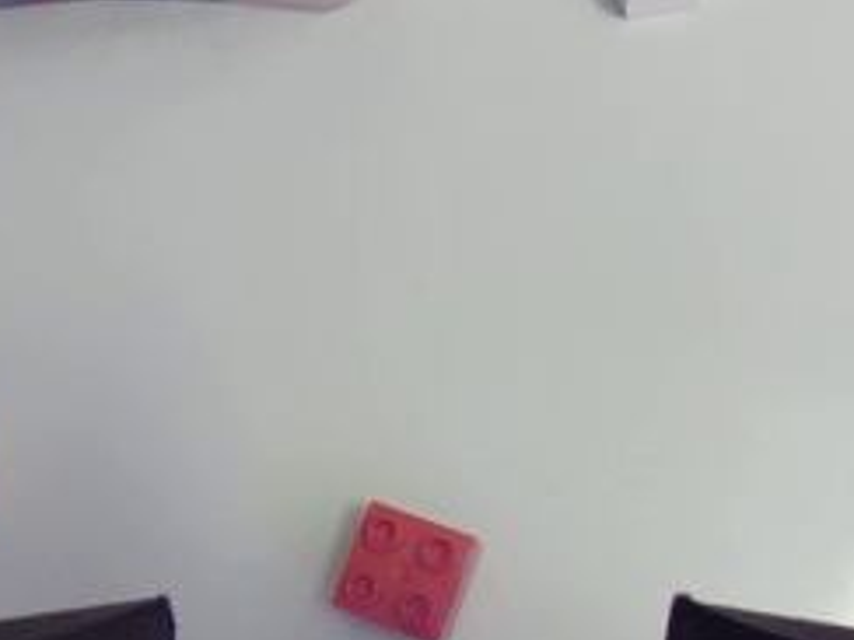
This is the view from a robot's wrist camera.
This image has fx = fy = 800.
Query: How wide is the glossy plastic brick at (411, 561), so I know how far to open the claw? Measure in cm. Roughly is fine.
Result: Approximately 3 cm.
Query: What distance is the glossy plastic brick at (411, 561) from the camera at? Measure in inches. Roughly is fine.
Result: Approximately 8 in.
